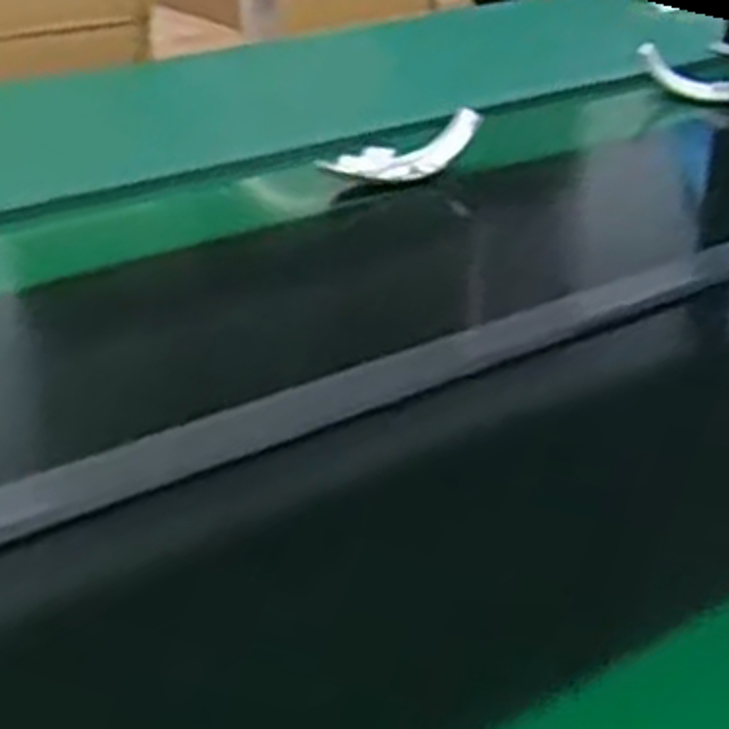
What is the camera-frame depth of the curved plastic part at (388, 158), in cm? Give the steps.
Opposite edges: (327, 171), (481, 115)
Real size across the view ≈ 15.1 cm
Apparent size = √((481 - 327)² + (171 - 115)²) = 164 px
Focal length ≈ 1390 px
Distance from the camera = focal length × real size / apparent size = 1390 × 15.1 / 164 = 128.0 cm
